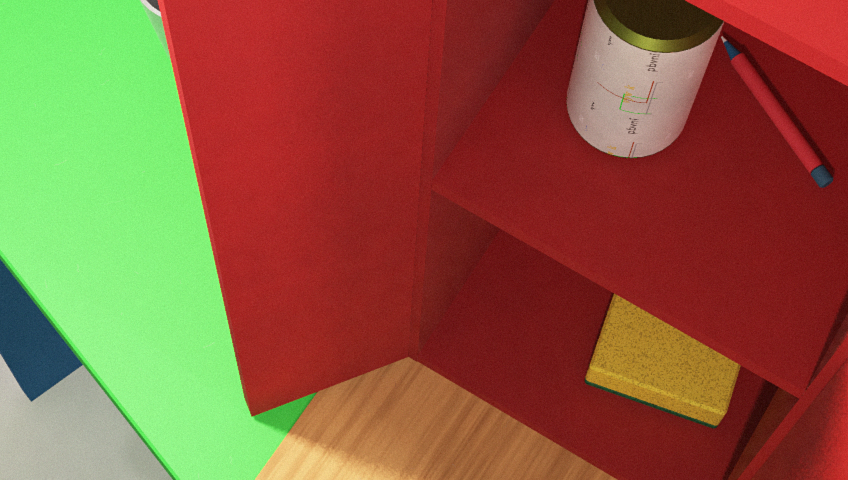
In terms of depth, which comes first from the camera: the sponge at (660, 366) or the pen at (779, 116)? pen
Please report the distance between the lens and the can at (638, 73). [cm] 81.2
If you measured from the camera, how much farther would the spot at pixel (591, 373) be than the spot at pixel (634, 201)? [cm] 23.2
